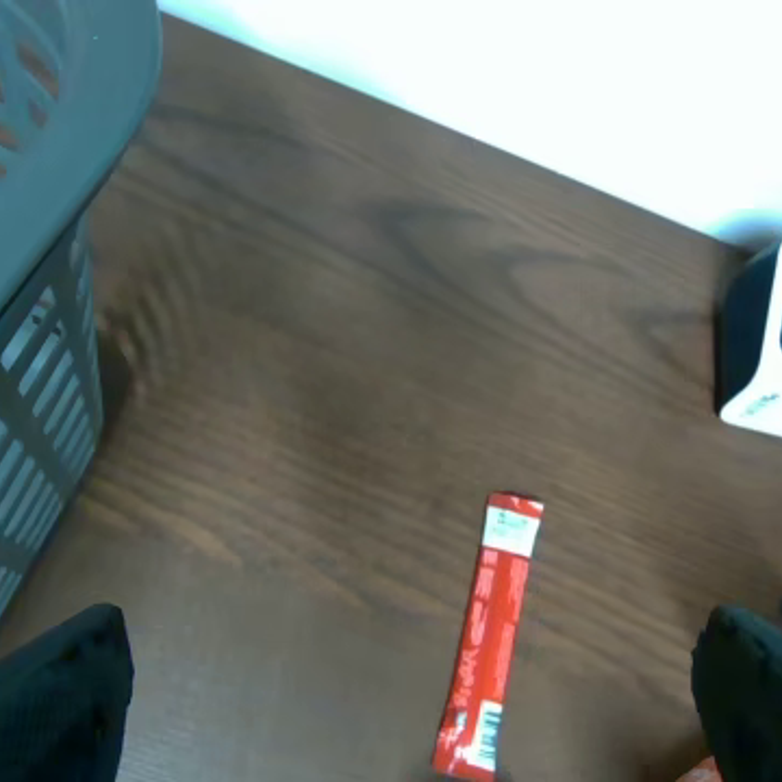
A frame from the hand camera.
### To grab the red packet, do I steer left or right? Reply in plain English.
My answer: right.

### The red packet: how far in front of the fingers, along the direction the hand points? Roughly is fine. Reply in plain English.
The red packet is 187 millimetres ahead.

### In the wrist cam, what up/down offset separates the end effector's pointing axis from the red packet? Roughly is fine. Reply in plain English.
Offset is 265 millimetres down.

